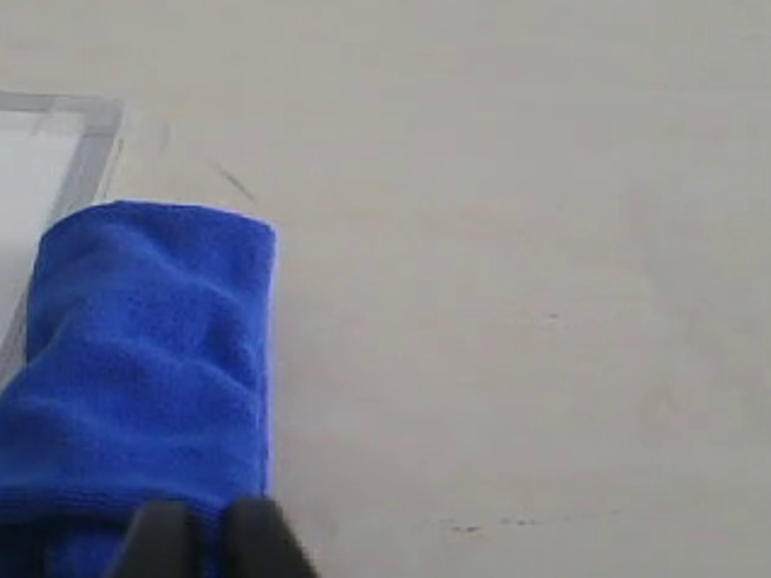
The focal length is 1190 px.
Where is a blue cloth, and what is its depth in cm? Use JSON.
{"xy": [136, 400], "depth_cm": 32.8}
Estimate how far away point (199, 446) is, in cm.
32.0
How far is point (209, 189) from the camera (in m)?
0.48
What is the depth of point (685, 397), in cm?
38.5
